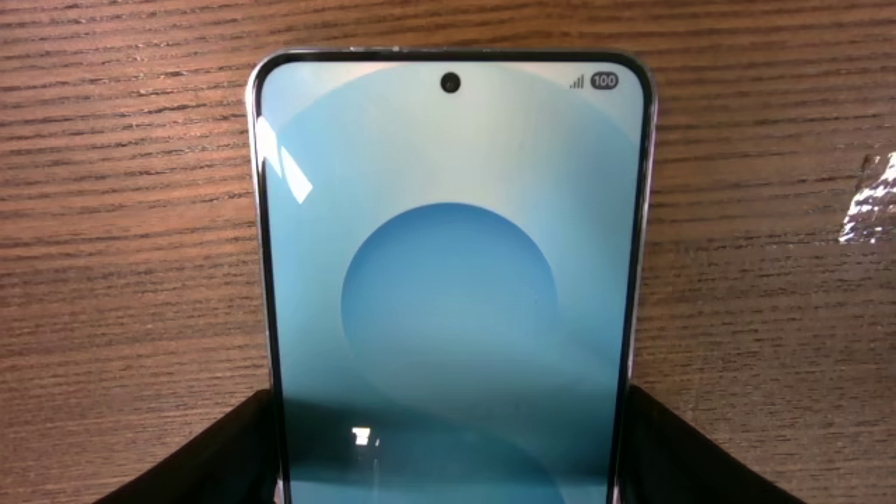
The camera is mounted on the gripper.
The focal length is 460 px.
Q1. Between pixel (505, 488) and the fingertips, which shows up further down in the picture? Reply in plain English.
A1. In the picture, pixel (505, 488) appears further down.

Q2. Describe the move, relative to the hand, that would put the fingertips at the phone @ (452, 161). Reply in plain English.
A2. In the end effector's own frame, reaching the phone takes a move of 0.002 meters right, 0.051 meters up and 0.011 meters forward.

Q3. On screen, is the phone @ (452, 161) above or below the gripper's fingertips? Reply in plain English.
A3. In the shot, the phone @ (452, 161) is above the gripper's fingertips.

